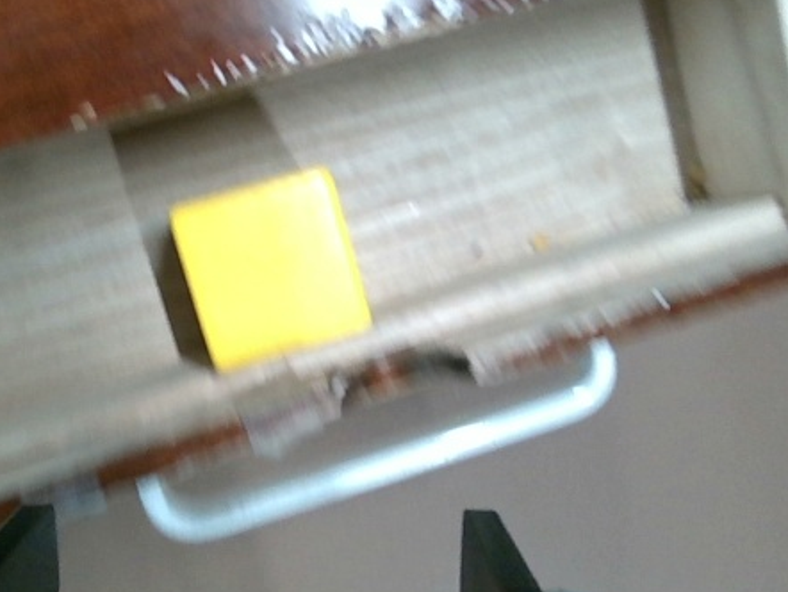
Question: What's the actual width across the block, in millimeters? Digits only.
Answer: 51

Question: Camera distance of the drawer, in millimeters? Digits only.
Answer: 241

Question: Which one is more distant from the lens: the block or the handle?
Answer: handle

